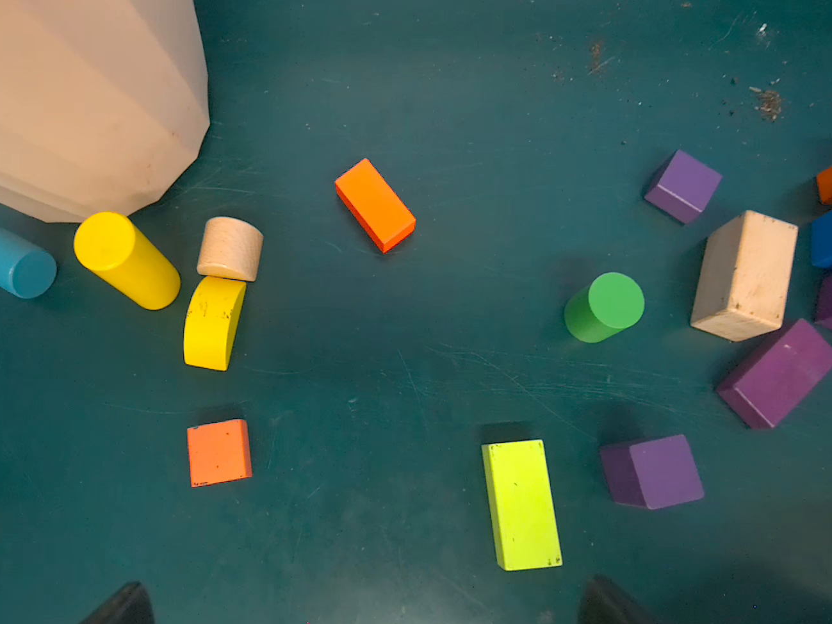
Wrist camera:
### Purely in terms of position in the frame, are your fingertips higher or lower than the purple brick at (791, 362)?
Lower

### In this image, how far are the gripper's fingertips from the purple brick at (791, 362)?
Roughly 279 mm

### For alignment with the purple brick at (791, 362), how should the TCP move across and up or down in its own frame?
Right by 236 mm / down by 27 mm

